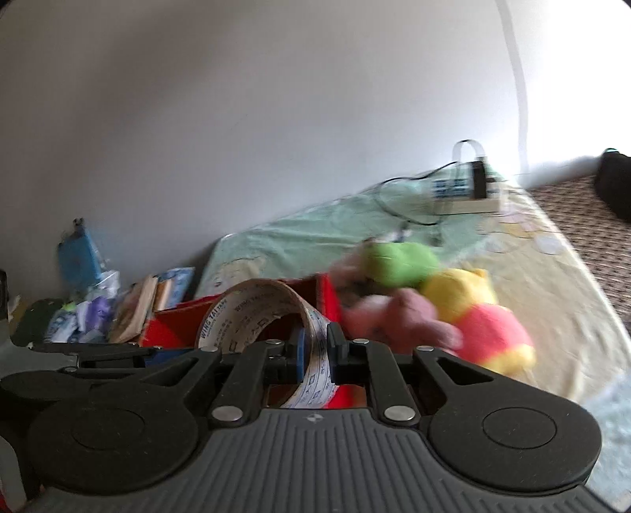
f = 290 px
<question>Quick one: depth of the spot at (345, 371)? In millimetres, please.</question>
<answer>89 mm.</answer>
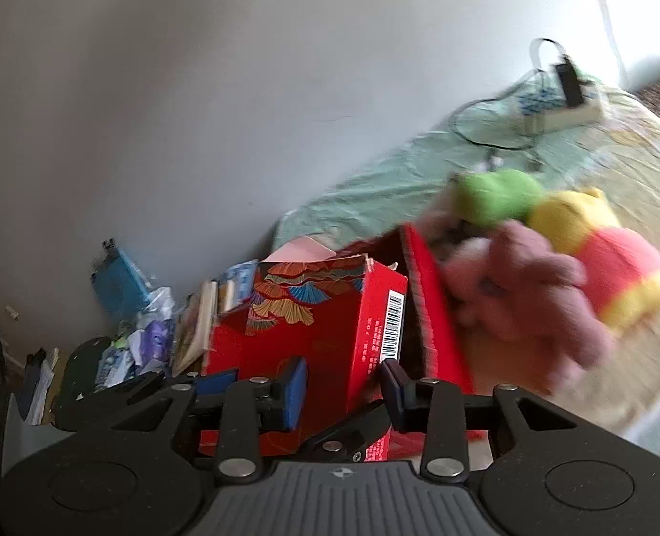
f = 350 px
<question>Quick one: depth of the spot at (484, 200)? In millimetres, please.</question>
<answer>308 mm.</answer>
